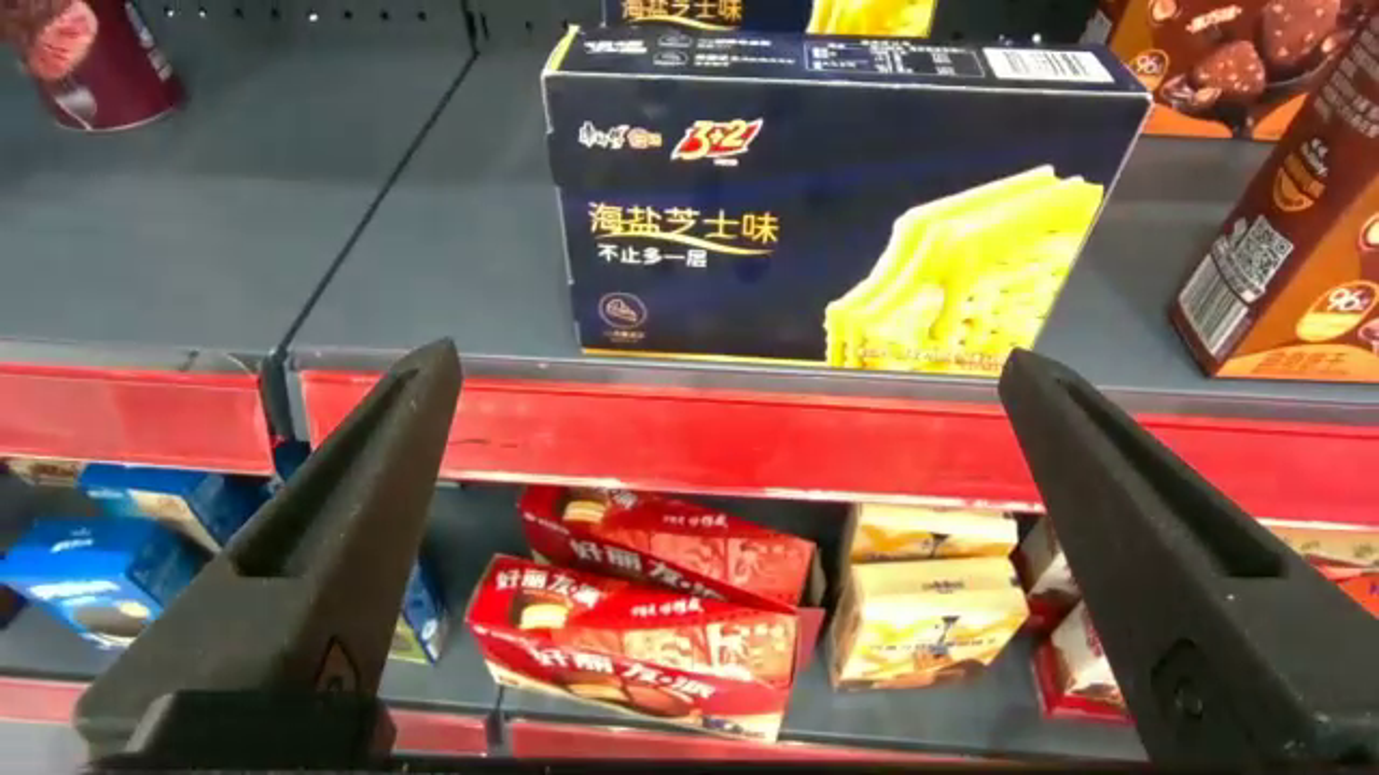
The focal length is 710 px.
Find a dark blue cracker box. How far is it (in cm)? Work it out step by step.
Position in the image: (102, 569)
Endpoints: (62, 620), (131, 518)
Apparent size = sqrt((131 - 62)^2 + (620 - 518)^2) = 123 px
Physical size ≈ 8.8 cm
Distance from the camera = focal length * physical size / apparent size = 710 * 8.8 / 123 = 50.8 cm
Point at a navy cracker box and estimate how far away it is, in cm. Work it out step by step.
Position in the image: (834, 192)
Endpoints: (562, 188), (1098, 214)
Apparent size = sqrt((1098 - 562)^2 + (214 - 188)^2) = 537 px
Physical size ≈ 15.1 cm
Distance from the camera = focal length * physical size / apparent size = 710 * 15.1 / 537 = 20.0 cm
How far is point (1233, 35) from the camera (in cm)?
31.7
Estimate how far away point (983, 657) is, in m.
0.510
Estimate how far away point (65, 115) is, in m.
0.356
